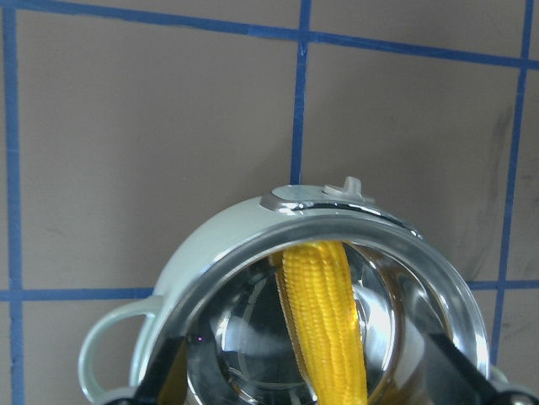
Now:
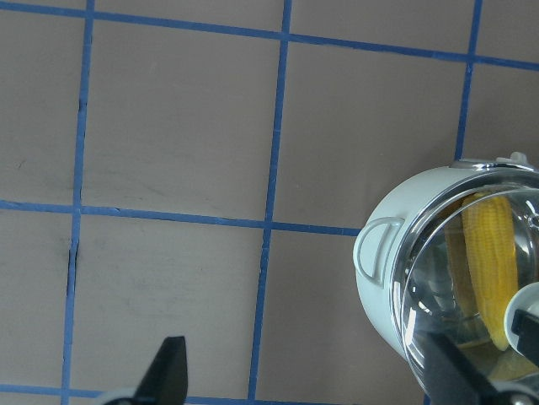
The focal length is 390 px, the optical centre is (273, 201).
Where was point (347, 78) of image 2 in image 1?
[119, 67]
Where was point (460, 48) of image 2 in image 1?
[287, 21]
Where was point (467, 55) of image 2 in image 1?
[299, 31]
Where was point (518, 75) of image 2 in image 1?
[370, 59]
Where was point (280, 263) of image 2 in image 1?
[42, 348]
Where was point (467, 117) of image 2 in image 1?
[304, 120]
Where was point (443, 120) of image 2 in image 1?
[270, 125]
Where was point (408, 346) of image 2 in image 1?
out of view
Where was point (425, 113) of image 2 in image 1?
[244, 116]
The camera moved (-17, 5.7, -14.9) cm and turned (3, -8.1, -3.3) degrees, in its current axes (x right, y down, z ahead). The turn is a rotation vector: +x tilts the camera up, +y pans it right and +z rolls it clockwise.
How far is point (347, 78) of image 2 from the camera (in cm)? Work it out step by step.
Match in image 1: (119, 67)
Lens distortion: small
Corrected for the turn = (119, 67) rotated by (-3, 8.1, 3.3) degrees = (188, 88)
Disparity in x = 188 - 347 = -159 px
Pixels from centre = 188 - 273 = -85 px
Depth = (focal length × move right - pixels from centre × move ahead) / disparity = (390 × (-17) - (-85) × (-14.9)) / (-159) = (-6630 - 1266.5) / (-159) = -7896.5 / (-159) = 49.7 cm
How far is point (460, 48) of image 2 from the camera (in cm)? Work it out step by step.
Match in image 1: (287, 21)
Lens distortion: small
Corrected for the turn = (287, 21) rotated by (-3, 8.1, 3.3) degrees = (352, 45)
Disparity in x = 352 - 460 = -108 px
Pixels from centre = 352 - 273 = 79 px
Depth = (focal length × move right - pixels from centre × move ahead) / disparity = (390 × (-17) - 79 × (-14.9)) / (-108) = (-6630 - (-1177.1)) / (-108) = -5452.9 / (-108) = 50.5 cm
